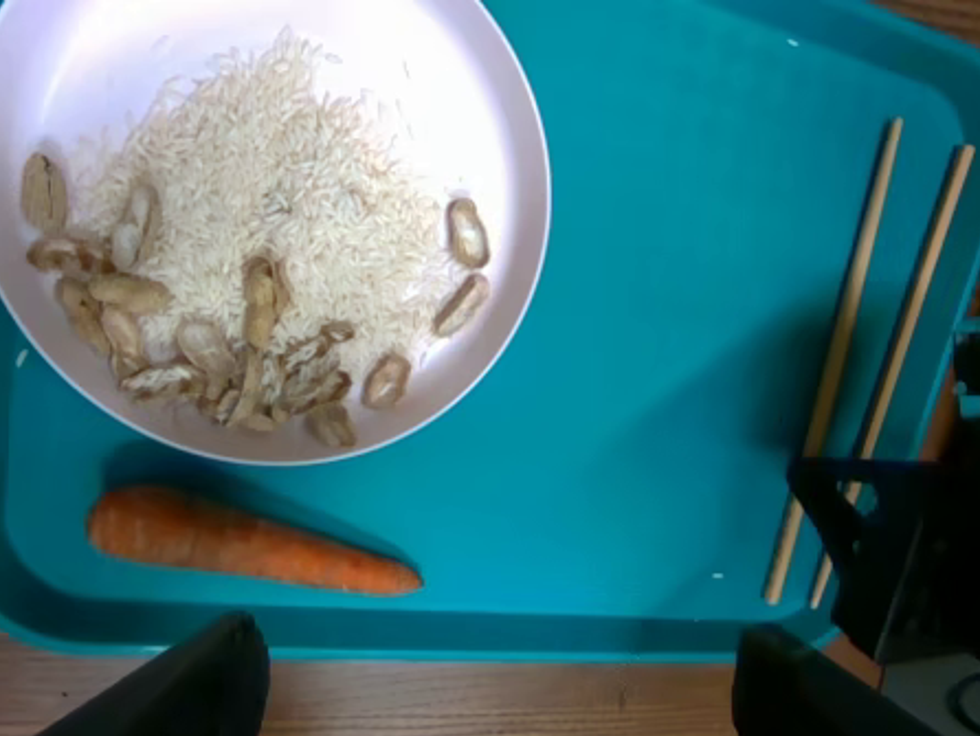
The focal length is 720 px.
Could you check if the scrap-filled plate @ (308,119) is to the left or right of the bowl @ (78,56) in this image? Format: JSON -> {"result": "right"}
Moving the carrot toward the scrap-filled plate @ (308,119): is that a move to the left or to the right in this view? Format: JSON -> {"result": "right"}
With a forward move of 0.072 m, do the fingertips end up short of where they'd be level with the carrot? Format: JSON -> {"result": true}
When the carrot is moved to the scrap-filled plate @ (308,119), is the motion up or down in the image? Format: JSON -> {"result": "up"}
Which direction in the image, down or up, should the carrot be moved toward the bowl @ (78,56)? Format: JSON -> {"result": "up"}
